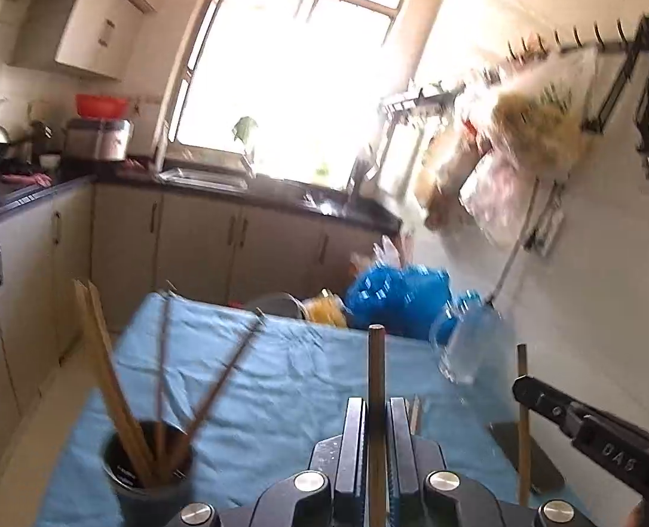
Query: What is the depth value of point (306, 346), in cm?
Result: 65.7cm.
Query: Is the separation between point (484, 155) and the camera under 70cm?
Result: No.
Query: Range to the dark grey holder near (155, 495), in cm?
Result: 20.7cm.
Query: What is the distance between the camera and point (299, 284), in cm?
Result: 170.4cm.
Query: What is the distance between the camera and point (341, 302), in cm?
Result: 113.1cm.
Query: In this picture, how far from the camera is point (107, 431), in cm?
Result: 34.3cm.
Query: Give an estimate of the distance between the dark grey holder near (155, 495) and point (107, 431). [cm]
Result: 19.1cm.
